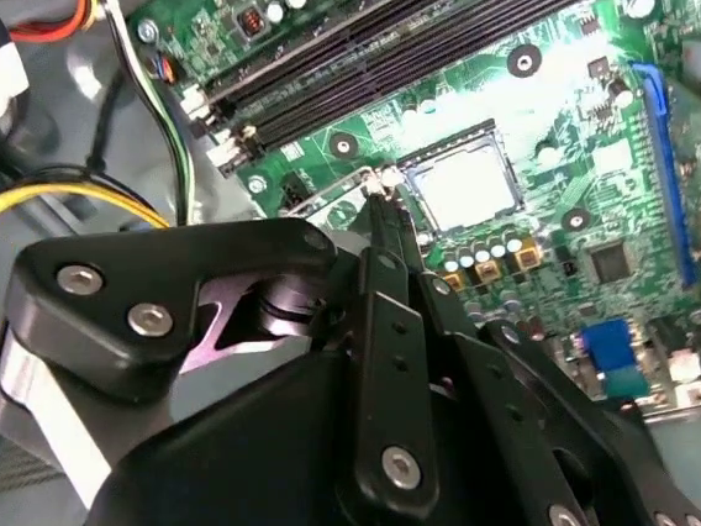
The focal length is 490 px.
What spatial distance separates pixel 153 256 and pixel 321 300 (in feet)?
0.135

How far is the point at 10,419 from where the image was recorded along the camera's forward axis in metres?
0.082

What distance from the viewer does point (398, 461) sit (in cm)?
6.5

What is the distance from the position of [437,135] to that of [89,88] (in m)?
0.151

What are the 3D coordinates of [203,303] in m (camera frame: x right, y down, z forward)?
(-0.028, 0.008, 0.092)

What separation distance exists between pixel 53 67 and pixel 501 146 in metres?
0.190

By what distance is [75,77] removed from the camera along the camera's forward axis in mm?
206

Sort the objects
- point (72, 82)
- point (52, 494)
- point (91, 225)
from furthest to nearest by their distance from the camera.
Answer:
point (91, 225), point (72, 82), point (52, 494)

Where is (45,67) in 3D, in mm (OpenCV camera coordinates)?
(-130, -83, 204)

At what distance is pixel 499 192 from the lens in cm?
20.2

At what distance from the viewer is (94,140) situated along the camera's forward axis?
222mm

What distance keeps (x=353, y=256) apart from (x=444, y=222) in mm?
99

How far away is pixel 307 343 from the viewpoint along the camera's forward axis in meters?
0.114

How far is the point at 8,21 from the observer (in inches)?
5.18

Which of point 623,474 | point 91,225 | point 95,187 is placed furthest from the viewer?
point 91,225

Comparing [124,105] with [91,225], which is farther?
[91,225]

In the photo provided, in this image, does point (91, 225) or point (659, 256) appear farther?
point (91, 225)

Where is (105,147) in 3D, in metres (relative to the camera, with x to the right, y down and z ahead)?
(-0.115, -0.054, 0.226)

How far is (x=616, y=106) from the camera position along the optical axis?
0.181 m

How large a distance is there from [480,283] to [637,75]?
10.9 cm

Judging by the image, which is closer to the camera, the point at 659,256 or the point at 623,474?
the point at 623,474

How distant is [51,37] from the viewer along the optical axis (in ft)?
0.513
